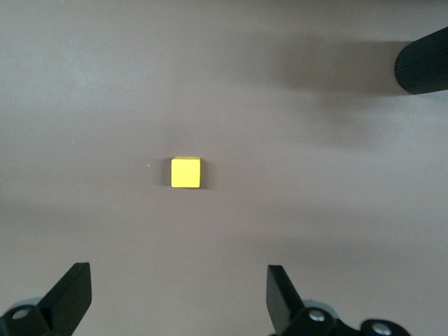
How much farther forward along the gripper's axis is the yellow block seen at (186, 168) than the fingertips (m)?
Roughly 0.361 m.
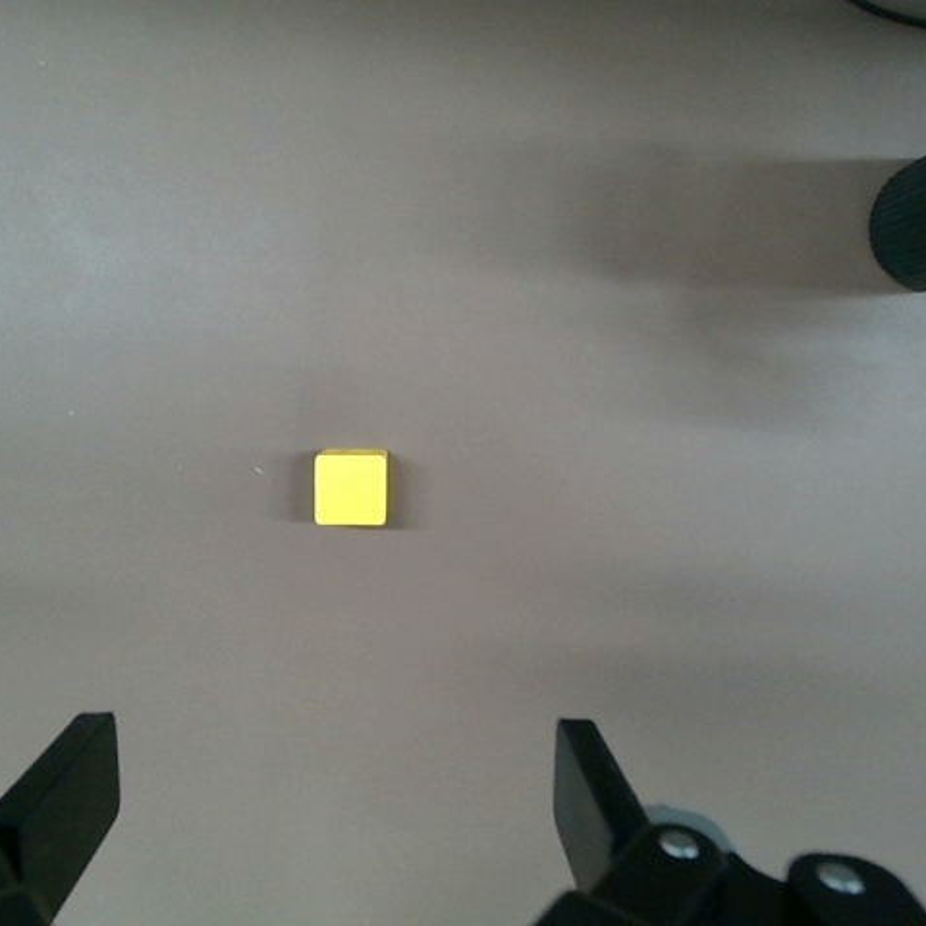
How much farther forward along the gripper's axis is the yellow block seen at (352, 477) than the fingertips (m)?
Roughly 0.361 m.
